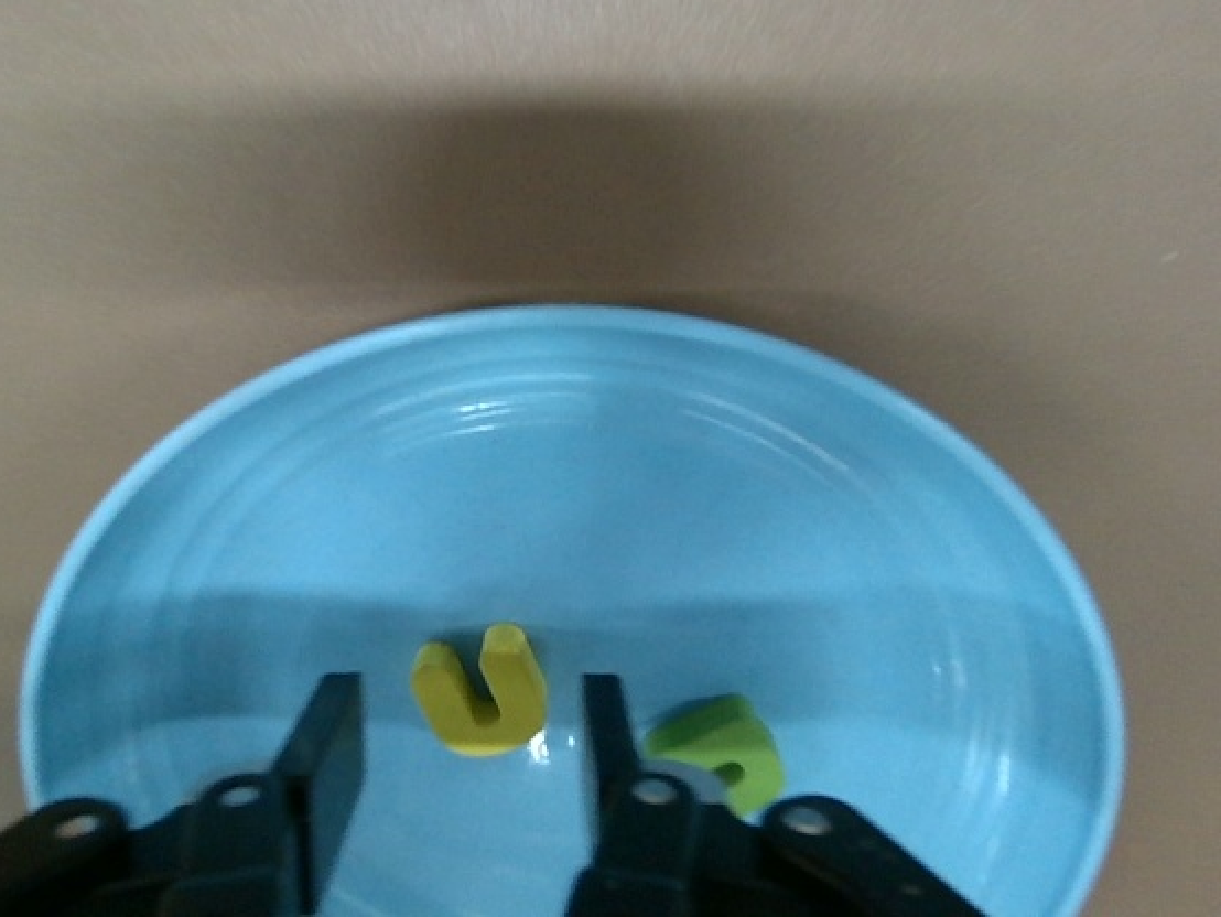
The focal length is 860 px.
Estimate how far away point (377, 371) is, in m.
0.136
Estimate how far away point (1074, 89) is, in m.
0.135
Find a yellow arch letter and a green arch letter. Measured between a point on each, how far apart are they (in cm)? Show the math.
Yellow arch letter: pixel (477, 693), depth ≈ 17.1 cm
Green arch letter: pixel (735, 748), depth ≈ 16.7 cm
Offset in the image plane ≈ 5.2 cm
Depth offset = 17.1 - 16.7 = 0.4 cm
Total distance = sqrt(offset in the image plane^2 + depth offset^2) = sqrt(5.2^2 + 0.4^2) = 5.2 cm
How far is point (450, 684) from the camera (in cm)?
16.3
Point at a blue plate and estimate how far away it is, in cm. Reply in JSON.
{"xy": [582, 457], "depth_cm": 15.1}
